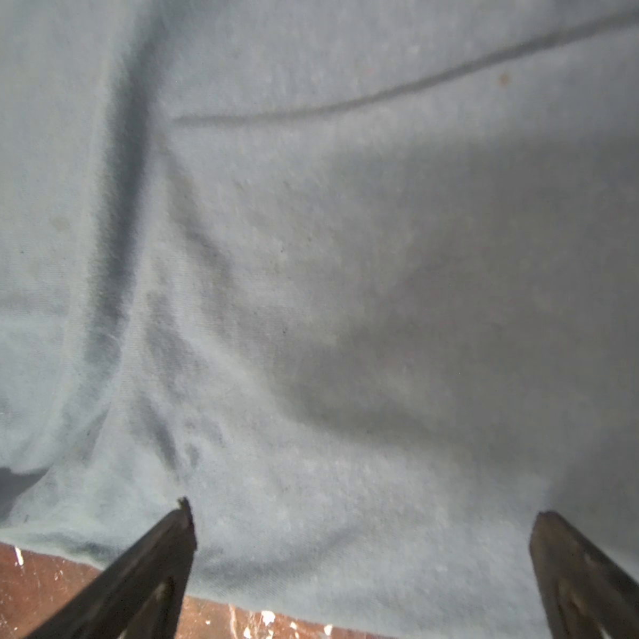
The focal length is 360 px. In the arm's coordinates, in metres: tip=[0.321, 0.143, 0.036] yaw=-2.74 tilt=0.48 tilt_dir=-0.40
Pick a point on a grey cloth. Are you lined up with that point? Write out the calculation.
Grey cloth: at (390, 276)
Where the gripper would land: (381, 474)
Gap right in the picture ≈ 0.003 m
Gap up in the picture ≈ 0.061 m
Picture right, in the arm's axes = (cos(yaw), sin(yaw)) = (cos(-2.74), sin(-2.74)) = (-0.920, -0.391)
Picture up, in the arm's axes = (-sin(yaw), cos(yaw)) = (0.391, -0.920)
Move = gap right × picture right + gap up × picture up = 0.003 × (-0.920, -0.391) + 0.061 × (0.391, -0.920) = (0.021, -0.057) m
New position = tip + move = (0.321, 0.143) + (0.021, -0.057) = (0.342, 0.086) m
Length of the move = √(0.021² + (-0.057)²) = 0.061 m
Lined up (within 0.02 m)? 0.061 ≥ 0.02, so no
